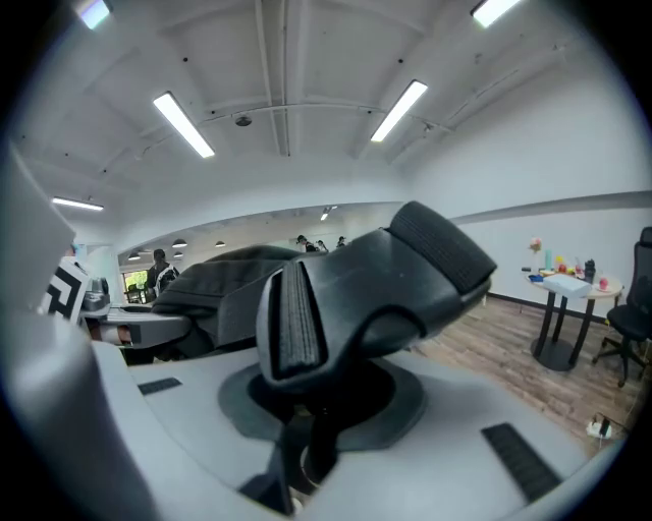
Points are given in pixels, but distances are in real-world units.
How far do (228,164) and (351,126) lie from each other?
106.00 inches

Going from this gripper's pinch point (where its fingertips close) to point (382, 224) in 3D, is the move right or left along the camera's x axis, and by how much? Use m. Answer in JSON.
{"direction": "right", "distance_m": 1.812}

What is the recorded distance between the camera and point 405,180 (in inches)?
133.92

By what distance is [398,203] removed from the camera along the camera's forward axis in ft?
11.836

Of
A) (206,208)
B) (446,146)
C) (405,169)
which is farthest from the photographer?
(405,169)

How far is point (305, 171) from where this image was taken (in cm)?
304.7

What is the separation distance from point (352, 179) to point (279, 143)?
1.769 meters

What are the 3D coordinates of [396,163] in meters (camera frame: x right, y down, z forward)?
(1.767, -2.577, 3.384)

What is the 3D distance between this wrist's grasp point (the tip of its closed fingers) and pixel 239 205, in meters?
3.521

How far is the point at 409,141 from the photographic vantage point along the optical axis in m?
2.462

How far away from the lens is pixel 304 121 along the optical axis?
83.69 inches

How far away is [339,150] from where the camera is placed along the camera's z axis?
3.083 m

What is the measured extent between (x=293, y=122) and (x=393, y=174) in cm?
265.7

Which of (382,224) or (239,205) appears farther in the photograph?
(382,224)

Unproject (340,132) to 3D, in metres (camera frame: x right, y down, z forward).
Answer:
(0.237, -2.582, 2.508)

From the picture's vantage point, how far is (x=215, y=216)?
2.730m

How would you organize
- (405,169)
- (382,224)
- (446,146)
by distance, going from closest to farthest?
(446,146) → (405,169) → (382,224)

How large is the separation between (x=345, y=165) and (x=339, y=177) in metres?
0.373

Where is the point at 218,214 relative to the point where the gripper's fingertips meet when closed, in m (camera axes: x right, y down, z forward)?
(-2.319, -1.067, 2.637)

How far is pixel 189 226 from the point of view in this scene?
8.574 feet

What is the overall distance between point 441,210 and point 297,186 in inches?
120.43

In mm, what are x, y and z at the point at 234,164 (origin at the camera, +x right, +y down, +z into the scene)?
(-2057, -2146, 2703)

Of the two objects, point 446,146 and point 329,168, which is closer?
point 446,146

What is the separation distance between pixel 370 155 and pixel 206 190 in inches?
153.96

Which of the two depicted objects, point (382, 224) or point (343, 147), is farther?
point (382, 224)

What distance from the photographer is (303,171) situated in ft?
9.974
